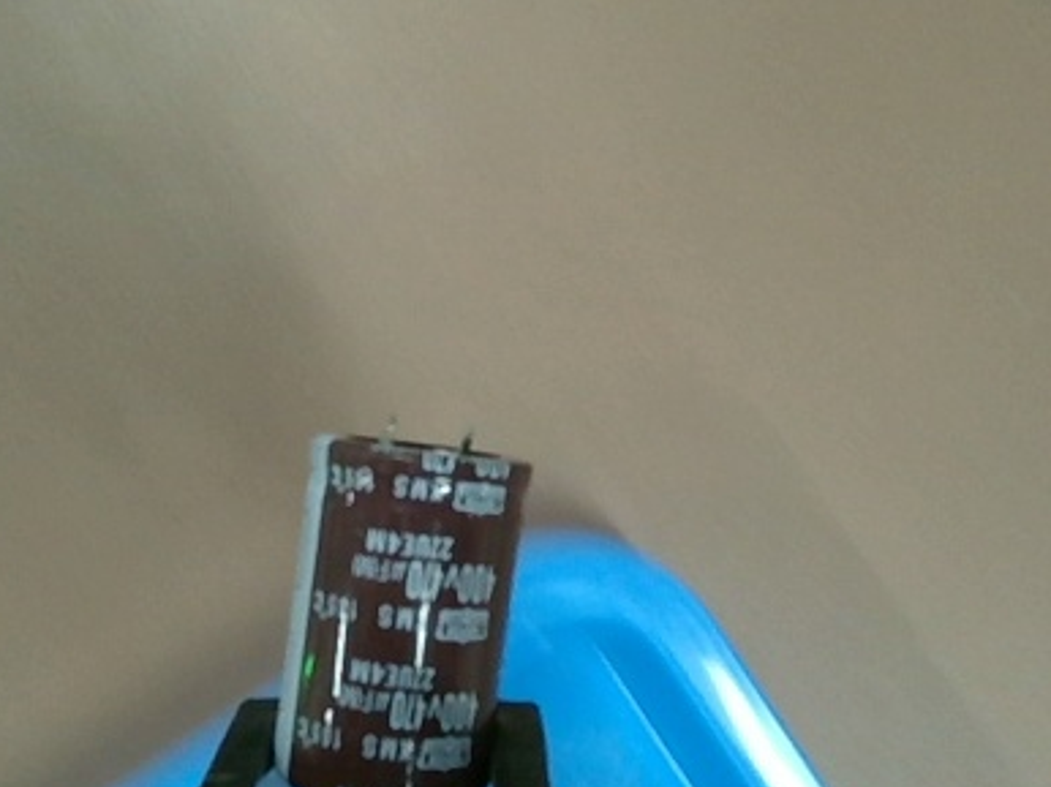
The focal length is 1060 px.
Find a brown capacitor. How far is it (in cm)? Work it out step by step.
Position in the image: (404, 614)
Endpoints: (294, 610), (504, 640)
Size in pixels = √((504 − 294)² + (640 − 610)²) = 212 px
Actual size ≈ 2.8 cm
Depth = focal length × actual size ÷ size in pixels = 1060 × 2.8 ÷ 212 = 14.0 cm
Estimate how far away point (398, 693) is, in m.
0.13
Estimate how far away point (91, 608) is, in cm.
25.6
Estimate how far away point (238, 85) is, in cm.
26.2
